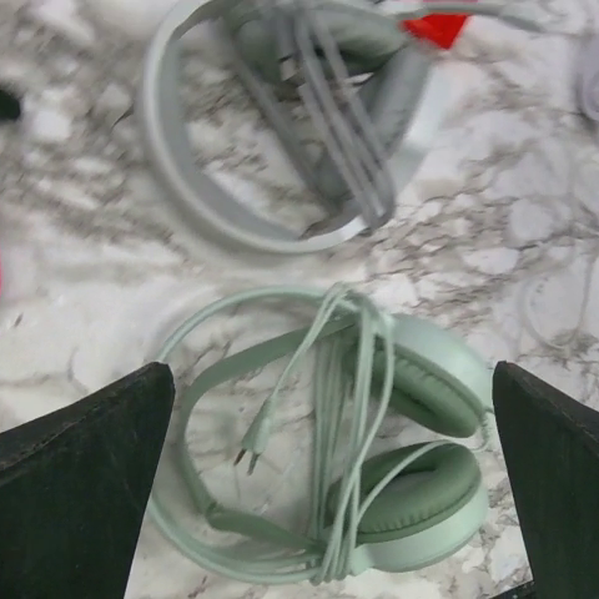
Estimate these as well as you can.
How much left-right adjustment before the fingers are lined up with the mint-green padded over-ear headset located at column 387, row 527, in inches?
right: 1.0 inches
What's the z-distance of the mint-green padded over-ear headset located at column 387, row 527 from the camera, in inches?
12.2 inches
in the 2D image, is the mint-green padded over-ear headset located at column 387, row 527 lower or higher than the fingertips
lower
